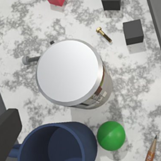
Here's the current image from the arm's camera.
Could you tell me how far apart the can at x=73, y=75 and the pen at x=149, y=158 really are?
Somewhere around 162 mm.
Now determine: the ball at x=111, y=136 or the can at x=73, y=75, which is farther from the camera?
It would be the ball.
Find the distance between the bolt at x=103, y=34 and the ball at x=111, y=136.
Approximately 161 mm.
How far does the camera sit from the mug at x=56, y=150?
It's 299 mm away.
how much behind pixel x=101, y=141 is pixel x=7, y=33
It's 113 mm farther away.
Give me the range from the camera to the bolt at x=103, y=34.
The camera is 310 mm from the bolt at x=103, y=34.
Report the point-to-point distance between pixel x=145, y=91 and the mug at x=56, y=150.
I get 161 mm.
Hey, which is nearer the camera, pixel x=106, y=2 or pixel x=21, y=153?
The nearer one is pixel x=21, y=153.
